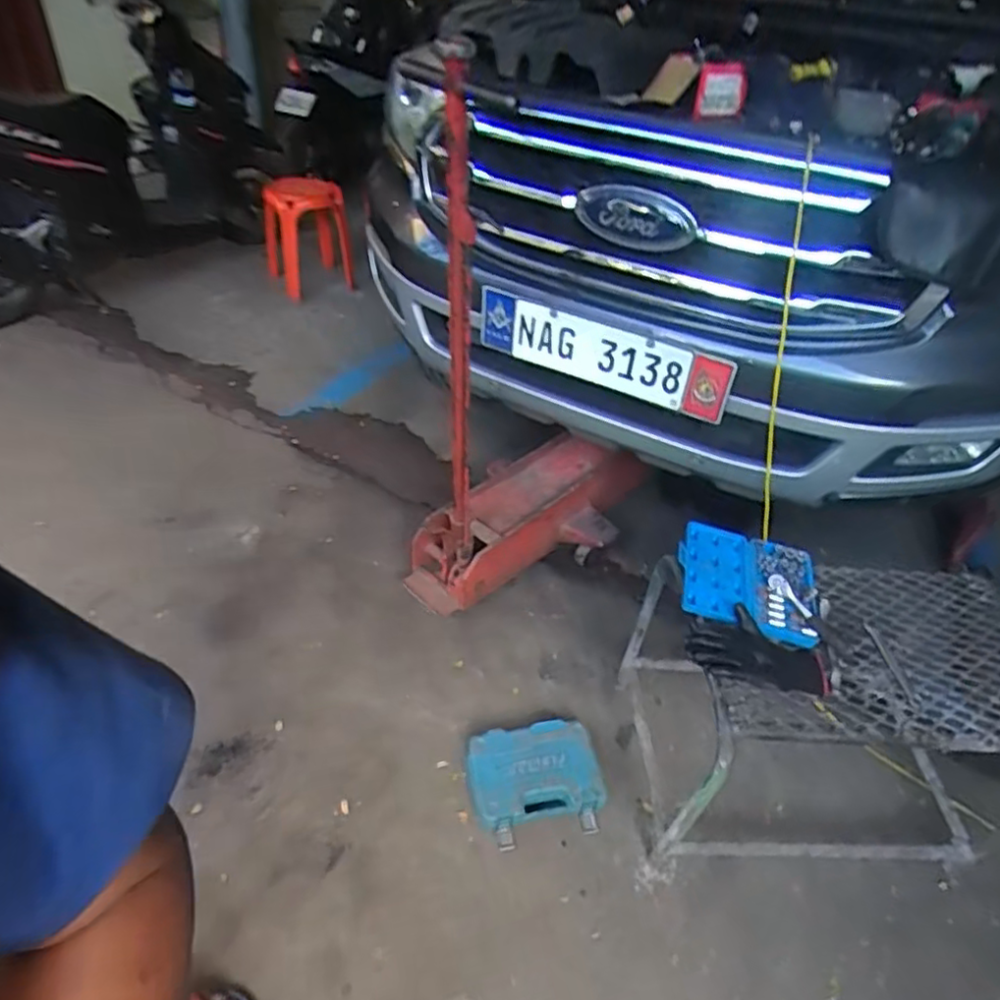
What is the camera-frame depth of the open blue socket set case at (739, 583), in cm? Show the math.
Opposite edges: (679, 565), (821, 603)
Actual size across the line of sight ≈ 27.3 cm
Size in pixels = √((821 − 679)² + (603 − 565)²) = 147 px
Focal length ≈ 660 px
Depth = focal length × actual size / size in pixels = 660 × 27.3 / 147 = 122.6 cm
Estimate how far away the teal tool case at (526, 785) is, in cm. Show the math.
Opposite edges: (469, 795), (600, 769)
Actual size across the line of sight ≈ 27.8 cm
Size in pixels = √((600 − 469)² + (795 − 769)²) = 134 px
Depth = focal length × actual size / size in pixels = 660 × 27.8 / 134 = 136.9 cm
